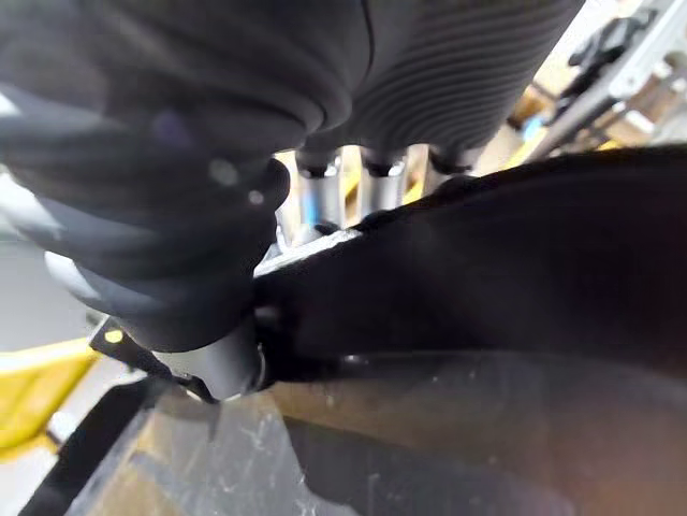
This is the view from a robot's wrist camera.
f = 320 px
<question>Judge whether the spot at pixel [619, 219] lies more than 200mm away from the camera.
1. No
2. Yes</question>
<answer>1. No</answer>
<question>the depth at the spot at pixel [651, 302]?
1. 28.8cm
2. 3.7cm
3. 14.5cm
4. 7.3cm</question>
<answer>4. 7.3cm</answer>
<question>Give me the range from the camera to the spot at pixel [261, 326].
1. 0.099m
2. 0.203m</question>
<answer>1. 0.099m</answer>
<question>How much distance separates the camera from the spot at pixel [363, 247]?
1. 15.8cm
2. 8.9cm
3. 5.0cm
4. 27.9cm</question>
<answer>2. 8.9cm</answer>
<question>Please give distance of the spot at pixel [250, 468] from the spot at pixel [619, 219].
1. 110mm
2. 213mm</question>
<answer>1. 110mm</answer>
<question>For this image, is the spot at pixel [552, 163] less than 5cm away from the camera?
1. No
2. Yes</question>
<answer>1. No</answer>
